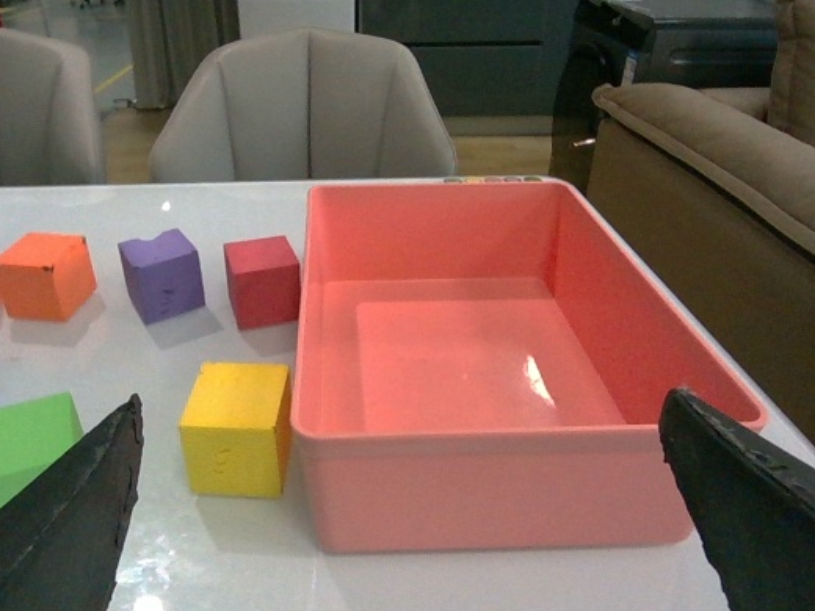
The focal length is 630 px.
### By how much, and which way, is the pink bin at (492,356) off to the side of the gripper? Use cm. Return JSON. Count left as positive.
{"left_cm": -13.1}

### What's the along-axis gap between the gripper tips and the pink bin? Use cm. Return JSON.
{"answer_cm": 34.3}

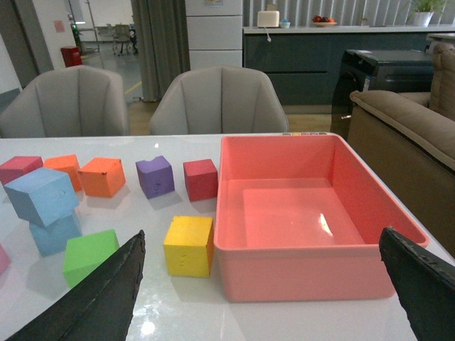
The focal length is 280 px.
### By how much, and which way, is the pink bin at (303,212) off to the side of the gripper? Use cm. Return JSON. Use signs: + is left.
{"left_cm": -13.2}

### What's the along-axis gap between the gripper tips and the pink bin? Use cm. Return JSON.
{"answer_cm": 34.4}

